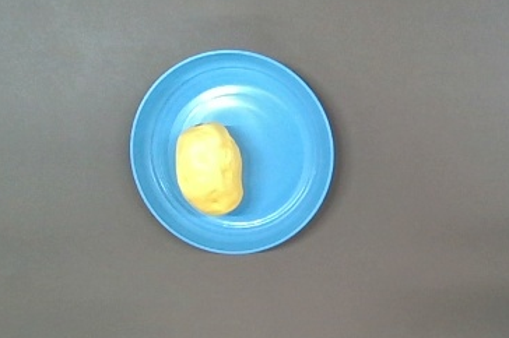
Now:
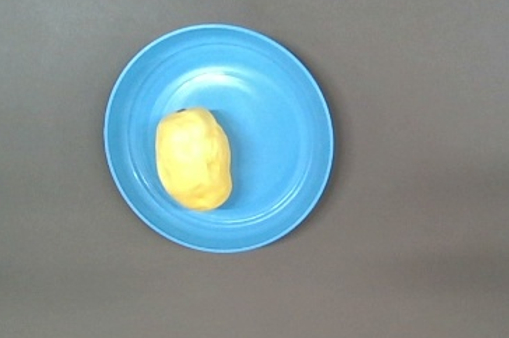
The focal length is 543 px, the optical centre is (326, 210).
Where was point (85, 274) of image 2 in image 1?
[107, 276]
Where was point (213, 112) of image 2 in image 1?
[227, 127]
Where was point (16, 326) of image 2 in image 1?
[41, 326]
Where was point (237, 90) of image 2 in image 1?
[248, 108]
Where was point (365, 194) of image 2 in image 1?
[363, 202]
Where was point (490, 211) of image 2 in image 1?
[477, 217]
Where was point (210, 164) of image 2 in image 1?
[224, 171]
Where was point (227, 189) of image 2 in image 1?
[238, 194]
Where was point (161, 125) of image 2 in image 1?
[181, 137]
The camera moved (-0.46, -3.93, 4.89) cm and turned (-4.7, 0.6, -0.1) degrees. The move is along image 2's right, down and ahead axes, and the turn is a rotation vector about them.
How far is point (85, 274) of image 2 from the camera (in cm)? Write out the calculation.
In image 1: (107, 276)
Lens distortion: small
With the camera's turn undone = (107, 276) rotated by (4.7, -0.6, 0.1) degrees = (102, 231)
Parallax in y = 231 - 274 = -43 px
Pixels from centre = 231 - 210 = 21 px
Depth = (focal length * move down - pixels from centre * move ahead) / parallax = (543 * (-3.93) - 21 * 4.89) / (-43) = (-2133.99 - 102.69) / (-43) = -2236.68 / (-43) = 52.0 cm
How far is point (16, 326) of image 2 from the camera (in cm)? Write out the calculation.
In image 1: (41, 326)
Lens distortion: small
With the camera's turn undone = (41, 326) rotated by (4.7, -0.6, 0.1) degrees = (38, 280)
Parallax in y = 280 - 326 = -46 px
Pixels from centre = 280 - 210 = 70 px
Depth = (focal length * move down - pixels from centre * move ahead) / parallax = (543 * (-3.93) - 70 * 4.89) / (-46) = (-2133.99 - 342.3) / (-46) = -2476.29 / (-46) = 53.8 cm
